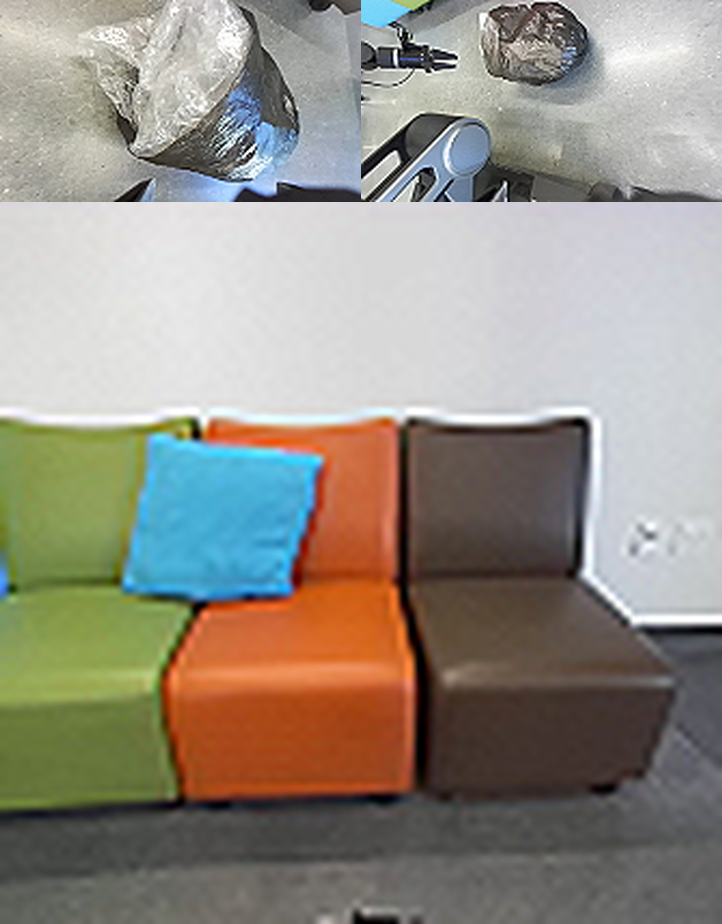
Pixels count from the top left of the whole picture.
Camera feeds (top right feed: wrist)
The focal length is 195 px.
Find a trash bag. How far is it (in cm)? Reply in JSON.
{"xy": [534, 46], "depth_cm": 56.1}
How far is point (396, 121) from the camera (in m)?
1.477
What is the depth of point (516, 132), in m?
0.812
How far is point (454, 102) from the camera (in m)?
1.094
